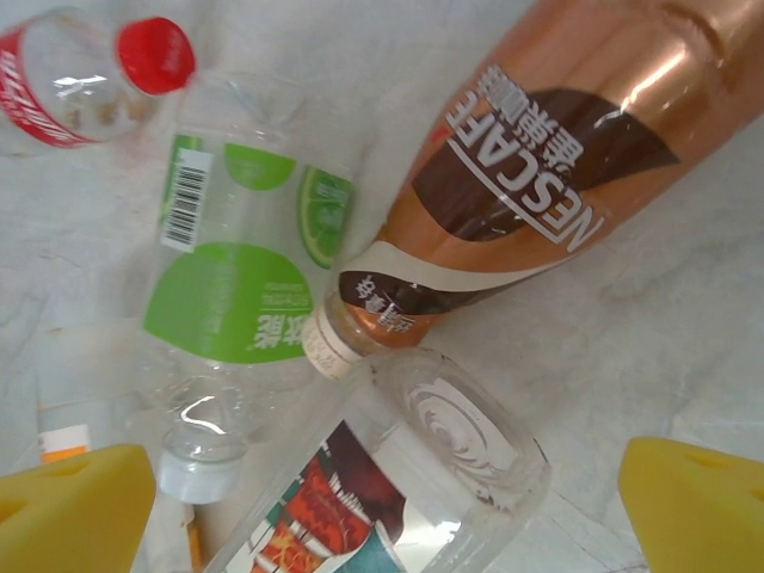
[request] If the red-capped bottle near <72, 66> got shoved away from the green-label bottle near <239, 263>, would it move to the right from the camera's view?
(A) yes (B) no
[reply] (B)
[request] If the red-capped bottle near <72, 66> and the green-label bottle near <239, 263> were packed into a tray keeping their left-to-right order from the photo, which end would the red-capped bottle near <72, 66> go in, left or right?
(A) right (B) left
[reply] (B)
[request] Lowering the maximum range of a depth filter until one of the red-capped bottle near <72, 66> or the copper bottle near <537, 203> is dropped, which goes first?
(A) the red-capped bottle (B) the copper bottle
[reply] (A)
